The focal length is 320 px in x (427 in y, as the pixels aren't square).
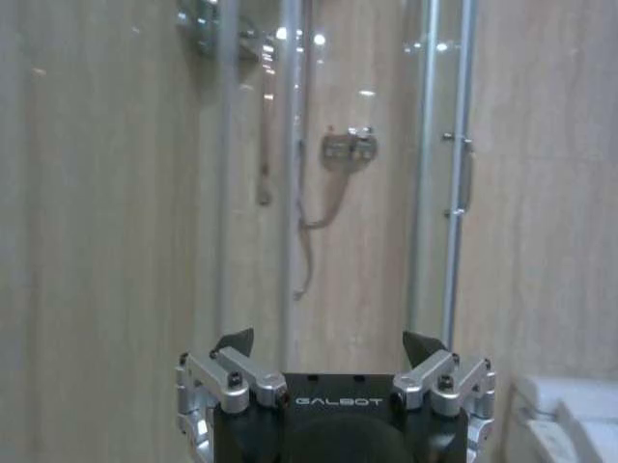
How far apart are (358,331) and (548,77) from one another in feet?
3.336

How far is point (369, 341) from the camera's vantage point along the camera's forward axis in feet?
4.058

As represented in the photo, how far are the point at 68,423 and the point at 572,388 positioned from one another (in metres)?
1.454

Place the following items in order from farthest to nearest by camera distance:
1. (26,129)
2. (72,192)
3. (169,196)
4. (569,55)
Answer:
(569,55), (169,196), (72,192), (26,129)

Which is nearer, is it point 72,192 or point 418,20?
point 72,192

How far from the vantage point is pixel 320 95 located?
1214 mm

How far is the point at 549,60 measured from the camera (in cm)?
118.6

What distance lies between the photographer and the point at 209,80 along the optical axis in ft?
3.993

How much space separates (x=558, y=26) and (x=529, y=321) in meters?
0.838

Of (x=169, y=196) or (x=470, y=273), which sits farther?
(x=470, y=273)

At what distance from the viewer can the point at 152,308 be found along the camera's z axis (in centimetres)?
93.6

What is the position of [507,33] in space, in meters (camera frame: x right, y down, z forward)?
(0.723, -0.560, 1.184)

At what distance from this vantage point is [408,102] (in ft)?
3.967

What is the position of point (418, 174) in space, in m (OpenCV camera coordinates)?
(0.395, -0.166, 1.198)

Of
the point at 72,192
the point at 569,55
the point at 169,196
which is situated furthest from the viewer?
the point at 569,55

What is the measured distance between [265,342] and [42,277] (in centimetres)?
77.8

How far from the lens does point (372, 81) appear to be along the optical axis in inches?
47.63

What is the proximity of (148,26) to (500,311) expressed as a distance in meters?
1.392

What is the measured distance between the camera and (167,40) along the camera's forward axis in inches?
37.46

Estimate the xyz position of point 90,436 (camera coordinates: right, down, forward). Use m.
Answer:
(-0.504, 0.345, 0.704)

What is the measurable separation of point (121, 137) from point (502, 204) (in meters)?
1.282

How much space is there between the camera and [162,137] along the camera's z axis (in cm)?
95.2
